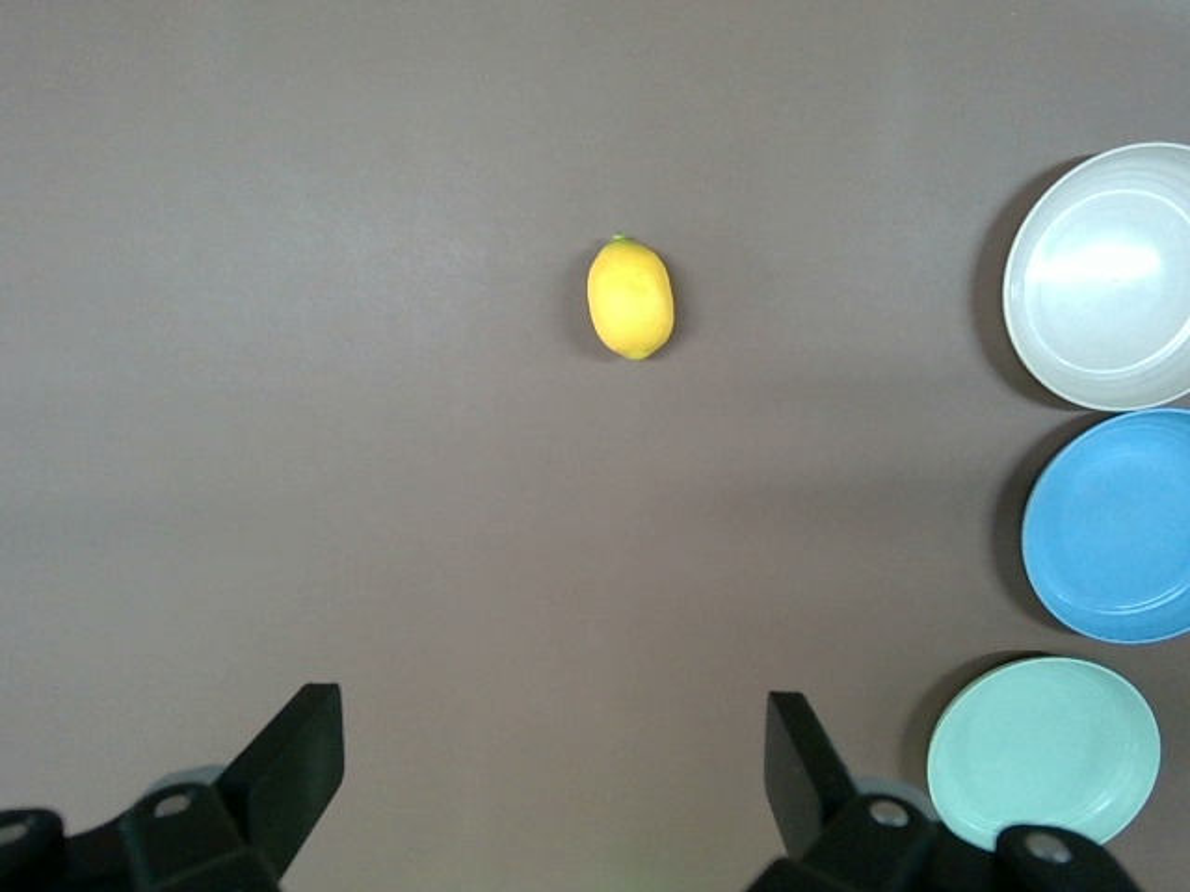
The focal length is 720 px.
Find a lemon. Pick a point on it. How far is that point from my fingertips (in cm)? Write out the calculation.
Where the fingertips would meet: pixel (555, 726), depth ~ 16.4 cm
Lemon: pixel (629, 296), depth ~ 51.2 cm
Forward = object depth - fingertip depth = 51.2 - 16.4 = 34.8 cm
Right of the fingertips ~ 3.1 cm
Down from the fingertips ~ -17.4 cm
Total distance = sqrt(forward**2 + right**2 + down**2) = sqrt(34.8**2 + 3.1**2 + (-17.4)**2) = 39.0 cm
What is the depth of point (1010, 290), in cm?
54.8
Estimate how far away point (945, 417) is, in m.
0.585
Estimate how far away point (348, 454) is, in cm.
59.7
